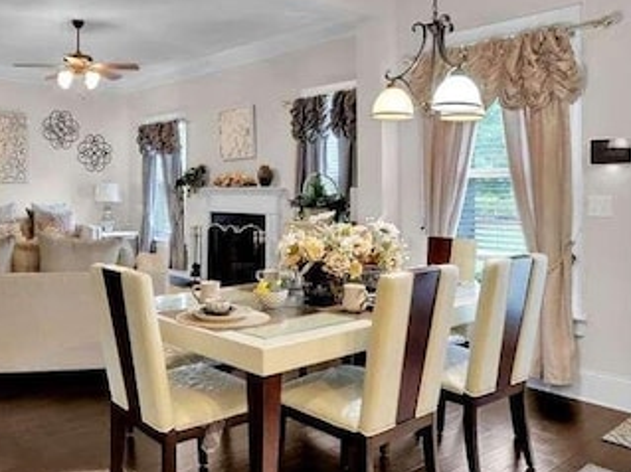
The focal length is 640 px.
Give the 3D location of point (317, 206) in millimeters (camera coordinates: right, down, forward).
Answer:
(-4, -293, 6126)

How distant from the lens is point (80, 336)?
4141mm

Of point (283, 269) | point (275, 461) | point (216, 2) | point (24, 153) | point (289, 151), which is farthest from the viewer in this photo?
point (24, 153)

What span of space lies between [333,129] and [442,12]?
6.10ft

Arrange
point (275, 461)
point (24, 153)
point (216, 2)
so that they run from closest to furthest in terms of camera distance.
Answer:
1. point (275, 461)
2. point (216, 2)
3. point (24, 153)

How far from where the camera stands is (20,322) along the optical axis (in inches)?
156

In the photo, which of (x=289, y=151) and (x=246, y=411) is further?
(x=289, y=151)

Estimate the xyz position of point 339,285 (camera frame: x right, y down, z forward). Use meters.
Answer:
(0.09, 0.22, 3.06)

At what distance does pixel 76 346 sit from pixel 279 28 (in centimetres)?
390

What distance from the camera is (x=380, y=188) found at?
496 centimetres

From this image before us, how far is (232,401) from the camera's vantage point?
2.60 metres

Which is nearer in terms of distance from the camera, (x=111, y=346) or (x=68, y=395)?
(x=111, y=346)

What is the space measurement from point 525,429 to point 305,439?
1067 millimetres

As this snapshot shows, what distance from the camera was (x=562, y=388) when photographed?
14.3 ft

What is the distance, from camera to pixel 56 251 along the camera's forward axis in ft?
13.7

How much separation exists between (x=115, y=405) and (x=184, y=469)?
0.61 meters

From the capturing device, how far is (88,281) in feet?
13.5

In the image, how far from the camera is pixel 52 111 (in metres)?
8.54

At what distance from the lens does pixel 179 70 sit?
8115 millimetres

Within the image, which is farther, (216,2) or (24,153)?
(24,153)

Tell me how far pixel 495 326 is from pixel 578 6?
7.57 feet

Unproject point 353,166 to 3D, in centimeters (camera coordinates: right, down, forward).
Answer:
(34, -68, 623)

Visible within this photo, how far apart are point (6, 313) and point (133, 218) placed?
5405 mm
